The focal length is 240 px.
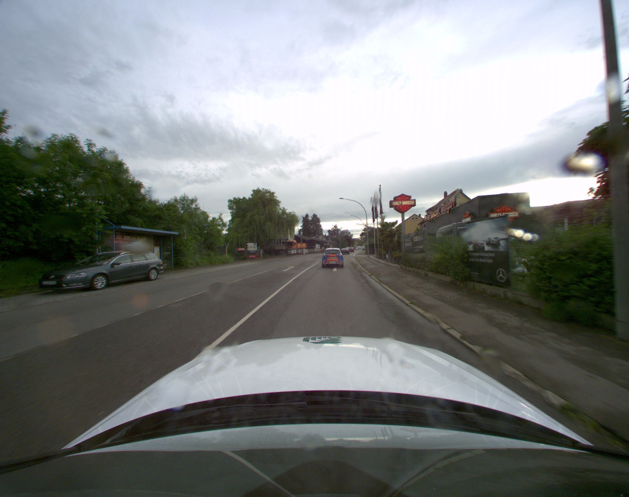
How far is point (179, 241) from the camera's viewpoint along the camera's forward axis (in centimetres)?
1989

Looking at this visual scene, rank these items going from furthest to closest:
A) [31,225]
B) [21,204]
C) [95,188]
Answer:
[95,188] → [31,225] → [21,204]

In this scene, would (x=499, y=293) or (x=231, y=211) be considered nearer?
(x=499, y=293)

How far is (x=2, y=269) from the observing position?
32.6 feet

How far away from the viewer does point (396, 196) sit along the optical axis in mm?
17759

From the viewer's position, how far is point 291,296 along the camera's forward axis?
7229mm

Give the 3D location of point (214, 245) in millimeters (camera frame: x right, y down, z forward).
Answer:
(-13052, -228, 29385)

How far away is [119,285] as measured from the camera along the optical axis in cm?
995

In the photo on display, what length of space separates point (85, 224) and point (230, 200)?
125 feet

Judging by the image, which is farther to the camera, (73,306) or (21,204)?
(21,204)

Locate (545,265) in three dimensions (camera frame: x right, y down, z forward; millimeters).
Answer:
(4337, 356, 4500)

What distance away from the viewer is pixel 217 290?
8.50 m

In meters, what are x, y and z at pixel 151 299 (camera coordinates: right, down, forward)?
(-5.07, 1.56, 7.11)

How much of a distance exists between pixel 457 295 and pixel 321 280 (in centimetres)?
563

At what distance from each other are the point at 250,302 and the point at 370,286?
4583 millimetres

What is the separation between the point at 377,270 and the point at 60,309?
12.8 meters

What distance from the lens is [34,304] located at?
6.57 metres

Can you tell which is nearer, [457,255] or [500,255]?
[500,255]

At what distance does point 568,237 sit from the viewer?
4294mm

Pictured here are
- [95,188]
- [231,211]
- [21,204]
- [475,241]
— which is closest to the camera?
[475,241]

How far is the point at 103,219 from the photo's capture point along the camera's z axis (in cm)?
1500

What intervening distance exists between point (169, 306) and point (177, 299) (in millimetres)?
933

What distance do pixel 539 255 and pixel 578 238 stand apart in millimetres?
740
